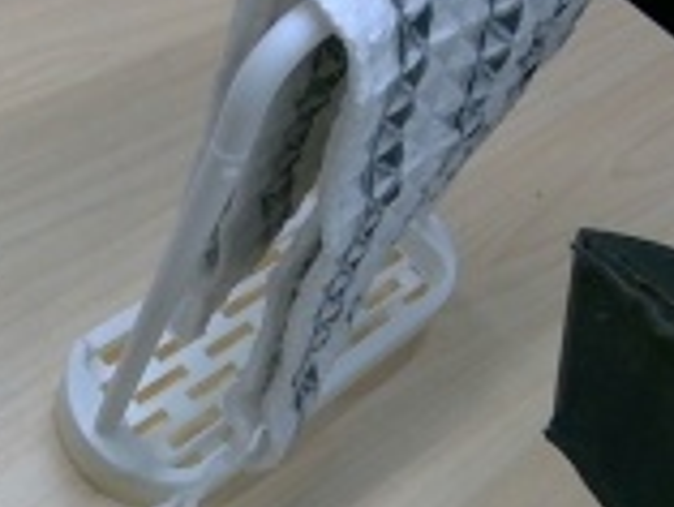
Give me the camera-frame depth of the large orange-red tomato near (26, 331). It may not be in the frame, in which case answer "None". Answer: None
